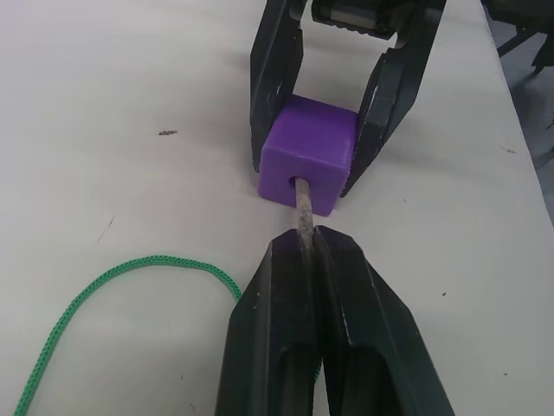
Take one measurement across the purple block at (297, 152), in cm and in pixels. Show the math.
Actual size ≈ 3.2 cm
Endpoints: (264, 143), (350, 167)
Apparent size = √((350 - 264)² + (167 - 143)²) = 89 px
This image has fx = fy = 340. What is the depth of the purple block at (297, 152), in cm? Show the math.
Distance from the camera = focal length × actual size / apparent size = 340 × 3.2 / 89 = 12.2 cm
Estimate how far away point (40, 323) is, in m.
0.104
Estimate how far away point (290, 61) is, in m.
0.132
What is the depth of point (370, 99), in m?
0.123
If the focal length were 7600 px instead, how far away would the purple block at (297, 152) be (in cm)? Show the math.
Distance from the camera = focal length × actual size / apparent size = 7600 × 3.2 / 89 = 273.3 cm
